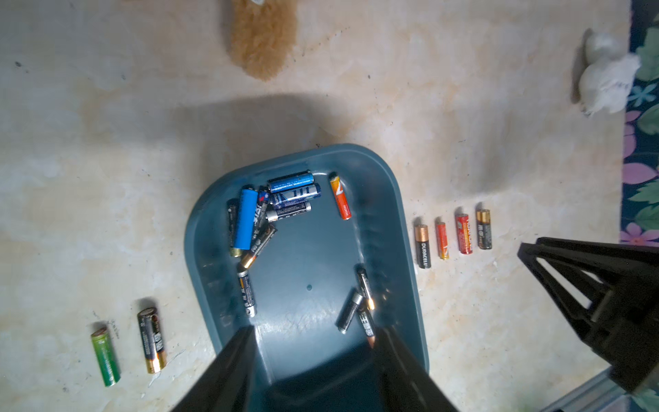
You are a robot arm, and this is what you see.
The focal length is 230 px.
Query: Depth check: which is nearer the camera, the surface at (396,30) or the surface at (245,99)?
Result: the surface at (245,99)
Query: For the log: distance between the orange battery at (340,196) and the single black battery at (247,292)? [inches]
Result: 4.8 in
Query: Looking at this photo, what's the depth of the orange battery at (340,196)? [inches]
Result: 9.2 in
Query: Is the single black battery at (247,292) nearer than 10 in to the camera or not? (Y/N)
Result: Y
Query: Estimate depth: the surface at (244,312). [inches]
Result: 8.7 in
